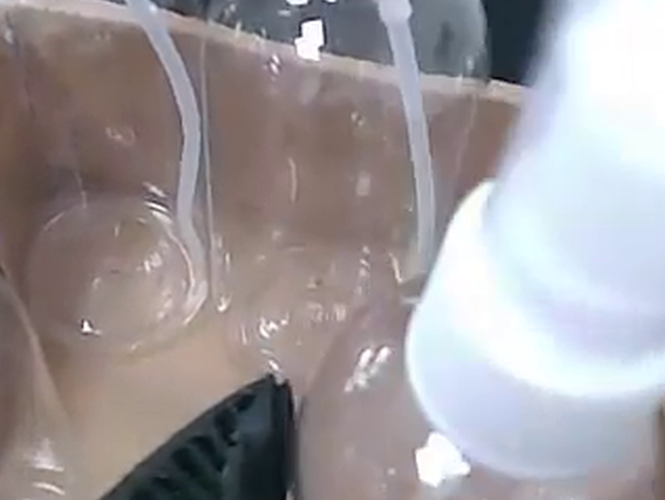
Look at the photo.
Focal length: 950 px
distance camera to the point at (189,316):
8 inches
camera depth of the point at (101,362):
8 inches
the point at (187,383) depth estimate:
8 inches
depth of the point at (132,354):
8 inches
